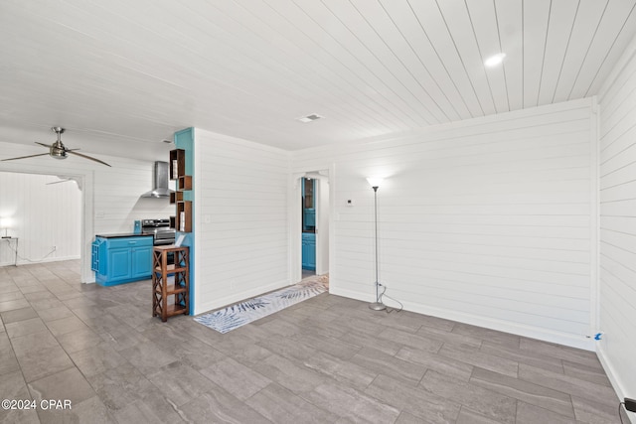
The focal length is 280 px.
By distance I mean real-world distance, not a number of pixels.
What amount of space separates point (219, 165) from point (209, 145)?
32 cm

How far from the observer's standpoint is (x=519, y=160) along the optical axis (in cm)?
336

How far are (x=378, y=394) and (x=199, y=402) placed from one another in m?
1.41

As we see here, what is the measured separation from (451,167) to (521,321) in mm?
2046

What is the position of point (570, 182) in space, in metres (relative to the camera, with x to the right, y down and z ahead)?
(2.75, -0.32, 3.08)

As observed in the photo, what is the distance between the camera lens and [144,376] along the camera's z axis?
252 centimetres

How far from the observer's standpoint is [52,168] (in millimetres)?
5328

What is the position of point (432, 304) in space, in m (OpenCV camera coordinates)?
(1.61, 1.30, 3.97)

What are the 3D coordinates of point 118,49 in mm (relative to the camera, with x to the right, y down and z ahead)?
(-1442, -1179, 2047)

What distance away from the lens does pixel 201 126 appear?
3.94 metres

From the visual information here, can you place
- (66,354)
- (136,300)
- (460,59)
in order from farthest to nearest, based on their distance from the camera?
1. (136,300)
2. (66,354)
3. (460,59)

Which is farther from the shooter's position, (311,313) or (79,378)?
(311,313)

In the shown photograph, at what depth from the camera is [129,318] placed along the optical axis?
3871 mm

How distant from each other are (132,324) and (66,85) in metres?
2.83

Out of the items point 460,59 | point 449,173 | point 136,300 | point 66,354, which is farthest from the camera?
point 136,300

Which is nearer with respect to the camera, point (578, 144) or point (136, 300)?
point (578, 144)

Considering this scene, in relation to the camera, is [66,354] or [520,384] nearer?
[520,384]

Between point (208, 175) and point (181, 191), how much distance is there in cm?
50

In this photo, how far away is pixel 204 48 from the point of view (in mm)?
2037

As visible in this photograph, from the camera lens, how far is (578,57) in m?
2.21

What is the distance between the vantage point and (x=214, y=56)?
214 centimetres

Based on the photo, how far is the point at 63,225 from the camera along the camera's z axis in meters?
8.29

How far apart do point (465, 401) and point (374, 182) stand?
282cm
